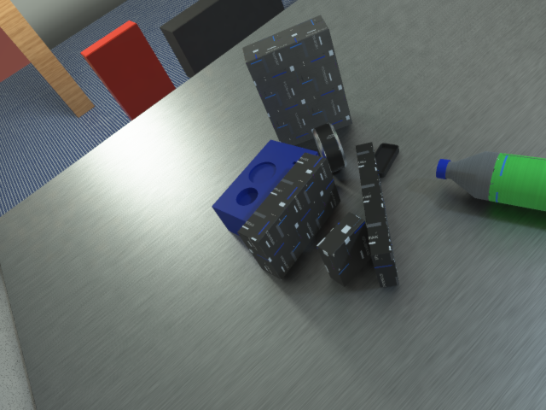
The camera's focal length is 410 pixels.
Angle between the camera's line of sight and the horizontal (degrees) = 45
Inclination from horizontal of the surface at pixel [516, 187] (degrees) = 58
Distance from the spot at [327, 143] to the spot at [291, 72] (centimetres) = 14.4
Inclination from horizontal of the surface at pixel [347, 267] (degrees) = 90
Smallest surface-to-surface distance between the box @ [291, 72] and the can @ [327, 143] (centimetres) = 5.1
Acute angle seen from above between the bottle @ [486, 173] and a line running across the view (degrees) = 32
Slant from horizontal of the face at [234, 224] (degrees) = 90
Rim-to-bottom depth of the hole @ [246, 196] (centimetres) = 1.3
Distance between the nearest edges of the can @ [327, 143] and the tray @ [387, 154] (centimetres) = 3.3
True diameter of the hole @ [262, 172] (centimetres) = 5.1
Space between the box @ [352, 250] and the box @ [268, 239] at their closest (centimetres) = 6.6
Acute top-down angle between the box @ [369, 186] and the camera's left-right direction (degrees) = 88
